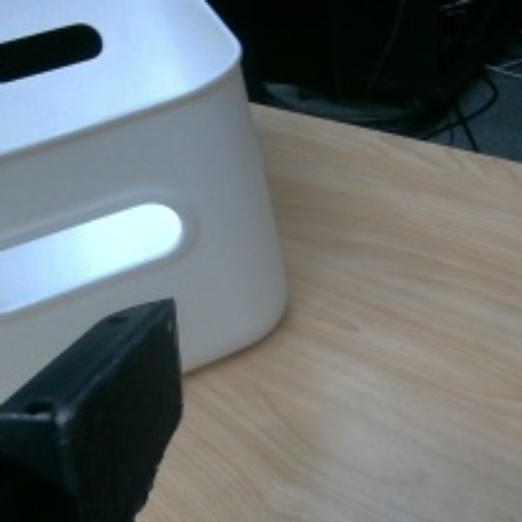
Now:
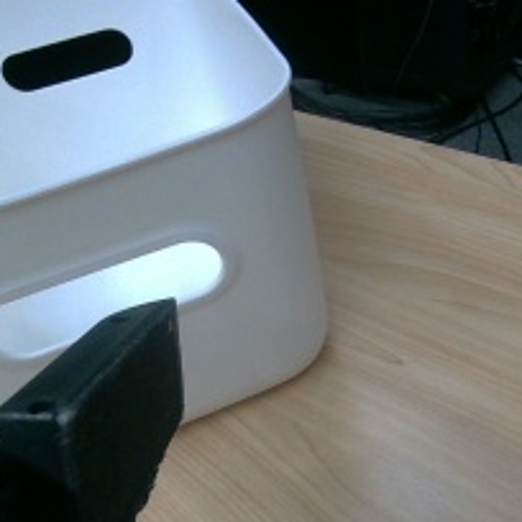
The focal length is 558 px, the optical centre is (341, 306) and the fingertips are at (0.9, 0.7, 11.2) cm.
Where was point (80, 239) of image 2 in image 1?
[48, 196]
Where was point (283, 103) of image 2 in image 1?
[235, 75]
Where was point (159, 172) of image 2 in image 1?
[121, 135]
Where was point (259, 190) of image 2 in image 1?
[215, 155]
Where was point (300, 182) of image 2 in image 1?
[255, 151]
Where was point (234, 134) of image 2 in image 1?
[189, 100]
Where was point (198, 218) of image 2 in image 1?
[158, 181]
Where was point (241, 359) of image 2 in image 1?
[203, 322]
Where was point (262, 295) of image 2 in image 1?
[220, 258]
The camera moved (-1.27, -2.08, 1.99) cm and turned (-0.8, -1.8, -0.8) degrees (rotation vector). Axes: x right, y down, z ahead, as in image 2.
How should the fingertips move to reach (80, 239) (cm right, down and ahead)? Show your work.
Same point in image 1: (48, 196)
Lens distortion: small
Without the rotation = (48, 196) rotated by (0.8, 1.8, 0.8) degrees = (71, 186)
Disparity in y = 186 - 239 = -53 px
Pixels from centre = 186 - 306 = -120 px
Depth = (focal length · move down - pixels from centre · move ahead) / disparity = (558 · (-2.08) - (-120) · 1.99) / (-53) = (-1160.64 - (-238.8)) / (-53) = -921.84 / (-53) = 17.4 cm
Right of the camera = (x - centre x) · depth / focal length = (80 - 341) · 17.4 / 558 = -8.1 cm
Down from the camera = (y - centre y) · depth / focal length = (239 - 306) · 17.4 / 558 = -2.1 cm
From the fingertips = (right, down, depth) - fingertips = (-8.1, -2.1, 17.4) - (0.9, 0.7, 11.2) = (-9.0, -2.8, 6.2) cm
Would the fingertips close on that exact spot? no
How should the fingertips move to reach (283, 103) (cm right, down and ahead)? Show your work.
Same point in image 1: (235, 75)
Lens distortion: small
Without the rotation = (235, 75) rotated by (0.8, 1.8, 0.8) degrees = (256, 66)
Disparity in y = 66 - 103 = -37 px
Pixels from centre = 66 - 306 = -240 px
Depth = (focal length · move down - pixels from centre · move ahead) / disparity = (558 · (-2.08) - (-240) · 1.99) / (-37) = (-1160.64 - (-477.6)) / (-37) = -683.04 / (-37) = 18.5 cm
Right of the camera = (x - centre x) · depth / focal length = (283 - 341) · 18.5 / 558 = -1.9 cm
Down from the camera = (y - centre y) · depth / focal length = (103 - 306) · 18.5 / 558 = -6.7 cm
From the fingertips = (right, down, depth) - fingertips = (-1.9, -6.7, 18.5) - (0.9, 0.7, 11.2) = (-2.8, -7.4, 7.3) cm
Would the fingertips close on that exact spot? no
